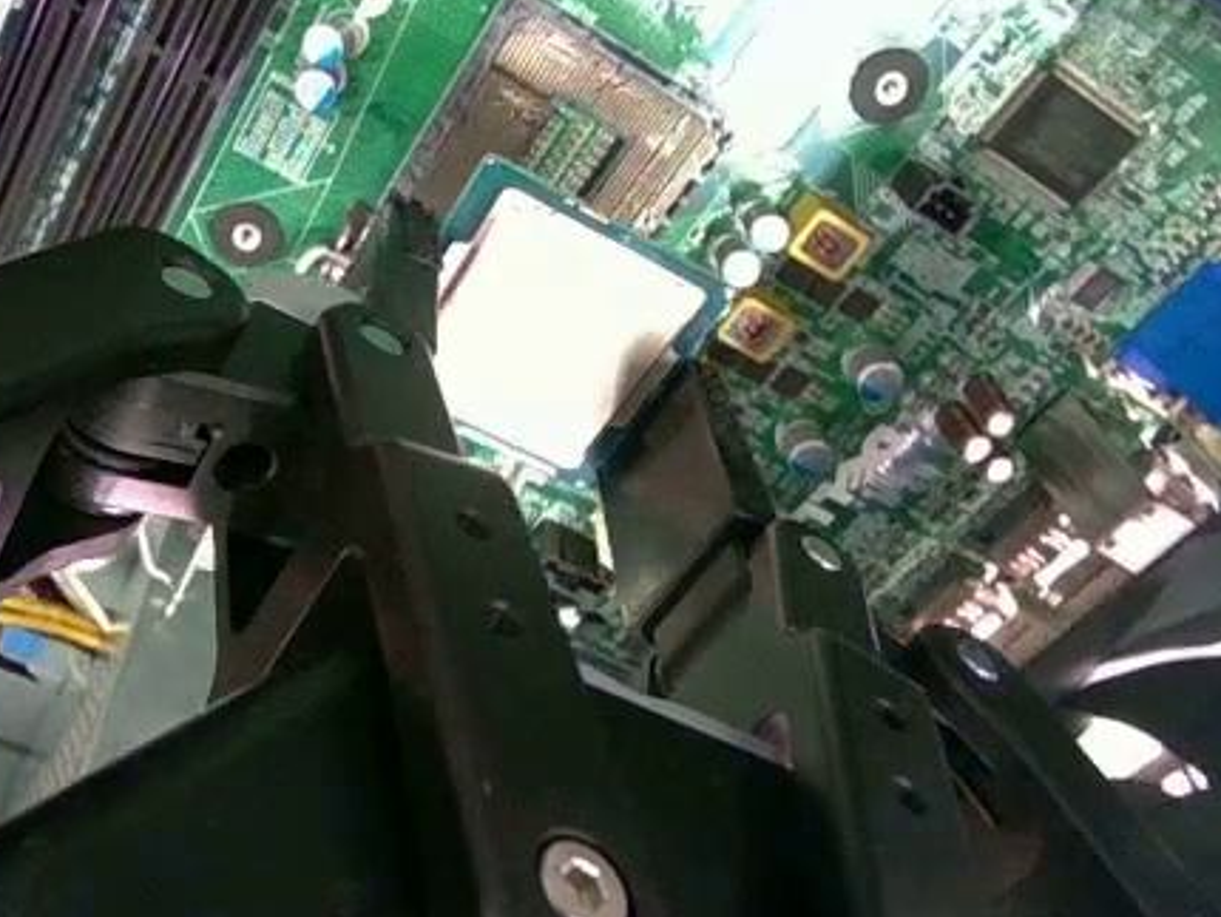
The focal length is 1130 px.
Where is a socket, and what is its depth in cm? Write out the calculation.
Location: (594, 97)
Edges: (452, 83), (669, 212)
Size in pixels = sqrt((669 - 452)^2 + (212 - 83)^2) = 252 px
Physical size: about 4.1 cm
Distance from the camera = focal length * physical size / size in pixels = 1130 * 4.1 / 252 = 18.4 cm
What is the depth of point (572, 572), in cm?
22.5
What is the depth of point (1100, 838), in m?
0.099
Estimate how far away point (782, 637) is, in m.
0.106
